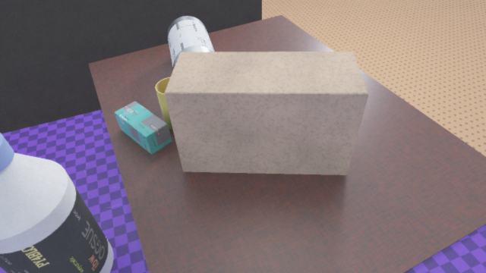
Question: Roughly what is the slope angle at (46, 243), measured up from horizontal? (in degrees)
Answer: Roughly 90 degrees.

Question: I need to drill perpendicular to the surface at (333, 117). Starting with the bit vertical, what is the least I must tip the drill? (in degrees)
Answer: Roughly 90 degrees.

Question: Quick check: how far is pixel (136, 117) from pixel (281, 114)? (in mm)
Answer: Roughly 187 mm.

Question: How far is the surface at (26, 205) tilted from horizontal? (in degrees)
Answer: Roughly 55 degrees.

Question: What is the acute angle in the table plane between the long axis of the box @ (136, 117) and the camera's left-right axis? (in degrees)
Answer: Roughly 43 degrees.

